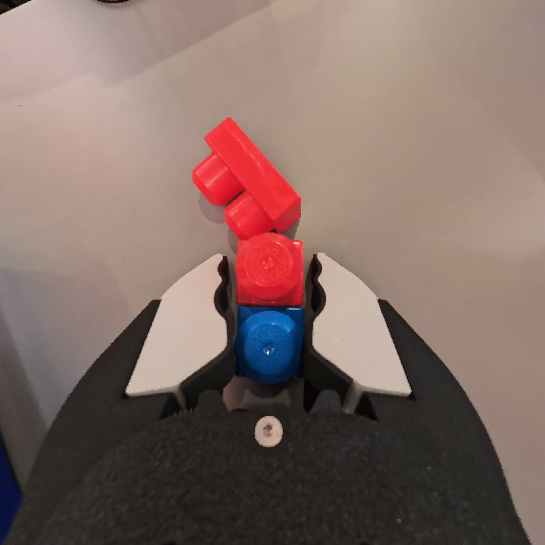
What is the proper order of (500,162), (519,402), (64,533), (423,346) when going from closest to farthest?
(64,533)
(423,346)
(519,402)
(500,162)

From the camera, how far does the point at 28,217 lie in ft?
0.506

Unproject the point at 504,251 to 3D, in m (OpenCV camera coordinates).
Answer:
(0.147, -0.013, 0.145)

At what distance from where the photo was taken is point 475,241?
0.481ft

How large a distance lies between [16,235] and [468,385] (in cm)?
29.9

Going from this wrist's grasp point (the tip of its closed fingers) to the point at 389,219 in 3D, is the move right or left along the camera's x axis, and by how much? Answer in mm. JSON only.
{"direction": "right", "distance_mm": 78}

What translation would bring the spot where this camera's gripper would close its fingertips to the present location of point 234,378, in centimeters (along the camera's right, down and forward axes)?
(-2.1, 7.3, -0.7)

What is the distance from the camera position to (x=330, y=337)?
0.075 m

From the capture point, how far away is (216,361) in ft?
0.222

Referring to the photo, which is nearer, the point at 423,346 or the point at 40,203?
the point at 423,346

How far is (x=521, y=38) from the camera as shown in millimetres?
169

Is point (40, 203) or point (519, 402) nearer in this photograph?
point (519, 402)

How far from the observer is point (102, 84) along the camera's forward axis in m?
0.170

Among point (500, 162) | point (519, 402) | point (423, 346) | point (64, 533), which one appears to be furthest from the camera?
point (500, 162)

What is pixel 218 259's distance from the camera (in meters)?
0.117

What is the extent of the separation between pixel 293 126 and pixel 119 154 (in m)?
0.124

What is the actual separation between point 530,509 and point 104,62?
394 millimetres

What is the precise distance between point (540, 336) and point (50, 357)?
29.5 centimetres

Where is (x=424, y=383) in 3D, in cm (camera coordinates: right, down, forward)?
(4.1, 3.0, 6.2)

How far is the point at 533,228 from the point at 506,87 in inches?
4.13

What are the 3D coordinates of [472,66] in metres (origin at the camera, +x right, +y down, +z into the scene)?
(0.146, -0.150, 0.167)

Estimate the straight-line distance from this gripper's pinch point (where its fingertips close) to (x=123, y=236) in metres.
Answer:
0.099

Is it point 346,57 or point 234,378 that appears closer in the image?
point 234,378

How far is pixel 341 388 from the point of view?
65 mm

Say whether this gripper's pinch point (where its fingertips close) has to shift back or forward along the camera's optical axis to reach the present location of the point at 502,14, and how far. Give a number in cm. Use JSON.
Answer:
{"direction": "forward", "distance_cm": 3.0}

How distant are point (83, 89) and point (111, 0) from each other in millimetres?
79

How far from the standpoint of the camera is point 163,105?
16.7cm
